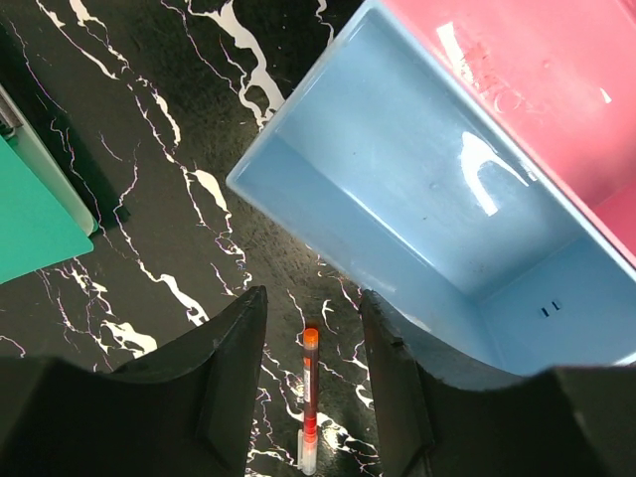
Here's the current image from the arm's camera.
Input: from the fingertips, is the red pen seen at (308, 446) under 100 millimetres away
(A) No
(B) Yes
Output: (A) No
